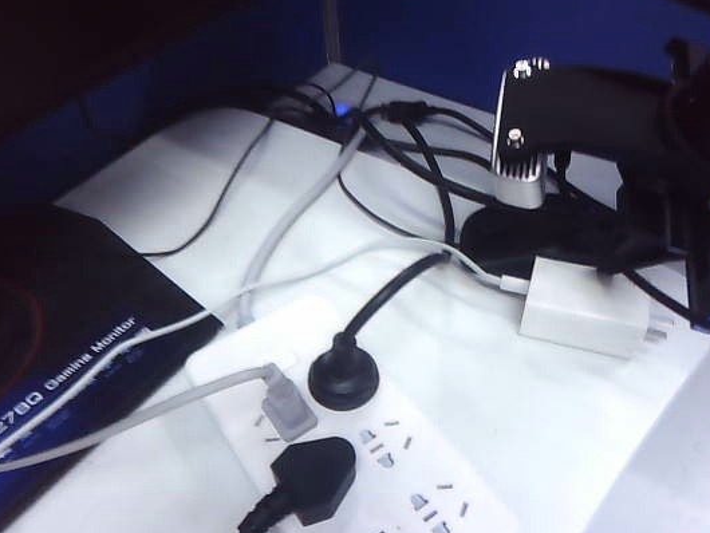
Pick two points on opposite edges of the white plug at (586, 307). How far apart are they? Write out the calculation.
Real size ~ 6.9 cm
Edges: (526, 294), (649, 321)
Size in pixels = sqrt((649 - 526)**2 + (321 - 294)**2) = 126 px
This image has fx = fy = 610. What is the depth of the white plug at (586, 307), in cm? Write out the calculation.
Distance = focal length * real size / size in pixels = 610 * 6.9 / 126 = 33.4 cm
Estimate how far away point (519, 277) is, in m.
0.396
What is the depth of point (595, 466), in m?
0.323
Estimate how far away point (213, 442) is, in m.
0.347
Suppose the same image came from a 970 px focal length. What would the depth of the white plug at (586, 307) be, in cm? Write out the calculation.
Distance = focal length * real size / size in pixels = 970 * 6.9 / 126 = 53.1 cm
